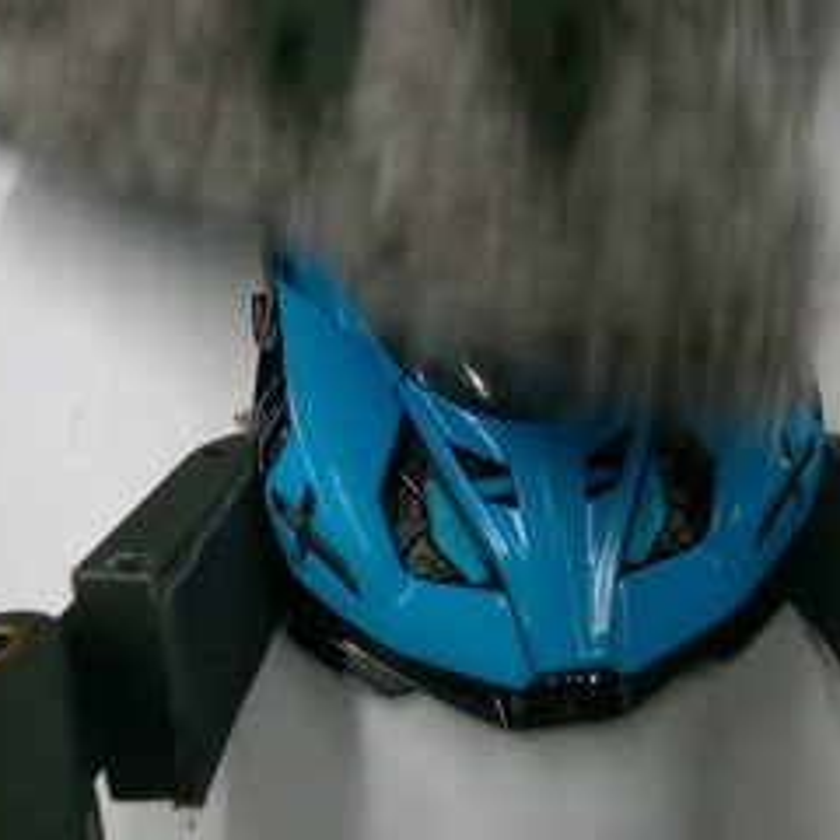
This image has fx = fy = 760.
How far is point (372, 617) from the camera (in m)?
0.071
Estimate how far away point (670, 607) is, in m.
0.071
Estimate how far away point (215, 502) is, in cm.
7.1
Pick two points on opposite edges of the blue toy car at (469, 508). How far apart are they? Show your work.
Physical size ~ 5.2 cm
Edge pixels: (257, 449), (759, 590)
Size in pixels = sqrt((759 - 257)**2 + (590 - 449)**2) = 521 px
